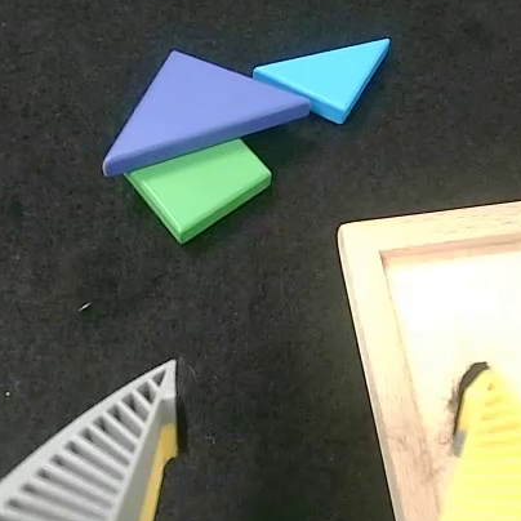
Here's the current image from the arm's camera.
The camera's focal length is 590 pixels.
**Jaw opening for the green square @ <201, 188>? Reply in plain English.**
Approximately 0.023 m.

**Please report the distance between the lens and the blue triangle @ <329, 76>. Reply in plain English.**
0.188 m or so.

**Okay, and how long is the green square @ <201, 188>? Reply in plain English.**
Estimated 0.035 m.

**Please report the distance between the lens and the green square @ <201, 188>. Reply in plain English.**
It's 0.176 m away.

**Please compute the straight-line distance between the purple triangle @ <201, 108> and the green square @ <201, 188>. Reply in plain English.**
About 0.024 m, straight-line.

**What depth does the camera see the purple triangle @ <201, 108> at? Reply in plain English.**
Somewhere near 0.175 m.

